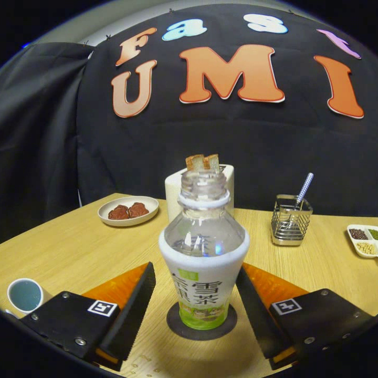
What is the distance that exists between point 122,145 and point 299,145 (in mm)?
692

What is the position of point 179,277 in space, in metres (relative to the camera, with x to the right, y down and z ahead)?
(-0.007, 0.066, 0.098)

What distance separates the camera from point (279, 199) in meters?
0.354

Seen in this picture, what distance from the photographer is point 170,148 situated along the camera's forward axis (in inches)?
23.73

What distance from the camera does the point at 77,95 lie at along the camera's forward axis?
755mm

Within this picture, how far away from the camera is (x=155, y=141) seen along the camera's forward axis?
0.622 metres

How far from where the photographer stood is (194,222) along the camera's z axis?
98 mm

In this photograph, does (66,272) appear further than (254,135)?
No

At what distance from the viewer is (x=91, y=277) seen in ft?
0.817

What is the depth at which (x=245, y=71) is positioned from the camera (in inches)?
15.56

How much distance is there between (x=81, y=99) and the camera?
756 mm

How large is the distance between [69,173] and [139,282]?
39.13 inches

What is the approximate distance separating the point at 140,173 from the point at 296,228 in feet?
2.028

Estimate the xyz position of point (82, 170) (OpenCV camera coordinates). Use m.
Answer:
(-0.611, -0.129, 0.852)

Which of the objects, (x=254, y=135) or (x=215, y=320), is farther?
(x=254, y=135)

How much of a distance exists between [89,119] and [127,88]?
0.325 meters
